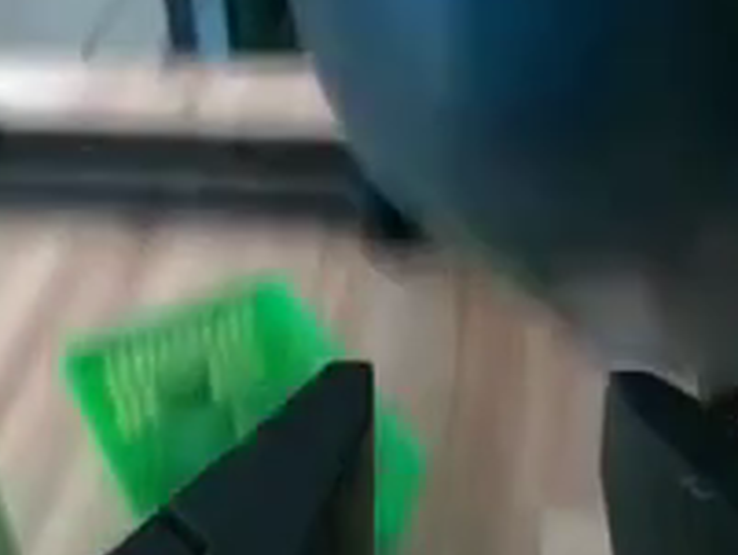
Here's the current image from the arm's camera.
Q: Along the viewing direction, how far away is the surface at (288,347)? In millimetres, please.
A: Roughly 575 mm.
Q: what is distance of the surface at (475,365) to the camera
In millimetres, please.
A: Roughly 613 mm.
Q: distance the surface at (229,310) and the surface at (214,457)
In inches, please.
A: Roughly 4.2 in.
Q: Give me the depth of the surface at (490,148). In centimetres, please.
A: Roughly 10.0 cm.
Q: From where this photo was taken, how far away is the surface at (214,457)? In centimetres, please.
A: Roughly 48.9 cm.
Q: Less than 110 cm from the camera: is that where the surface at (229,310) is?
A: Yes.
